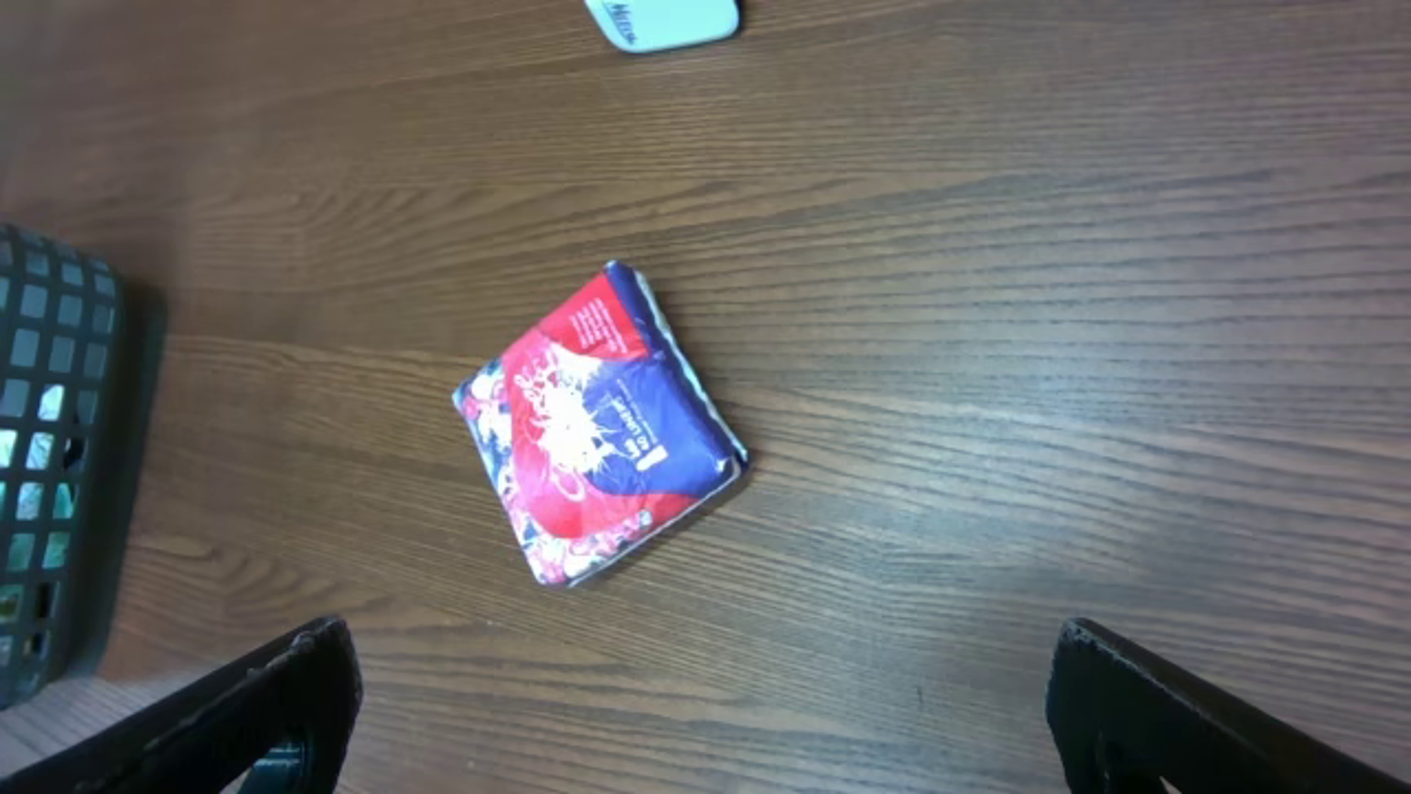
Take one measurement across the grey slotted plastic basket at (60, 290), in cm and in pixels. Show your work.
Actual size ≈ 32.1 cm
Edges: (62, 245), (62, 664)
Size in pixels = 664 − 245 = 419 px
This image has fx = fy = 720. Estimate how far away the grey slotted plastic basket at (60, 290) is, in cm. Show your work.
Distance = focal length × actual size ÷ size in pixels = 720 × 32.1 ÷ 419 = 55.2 cm
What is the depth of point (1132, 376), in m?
0.33
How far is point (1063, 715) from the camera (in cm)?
9.1
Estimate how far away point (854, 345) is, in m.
0.38
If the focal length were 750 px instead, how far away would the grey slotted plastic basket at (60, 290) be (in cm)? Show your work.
Distance = focal length × actual size ÷ size in pixels = 750 × 32.1 ÷ 419 = 57.5 cm
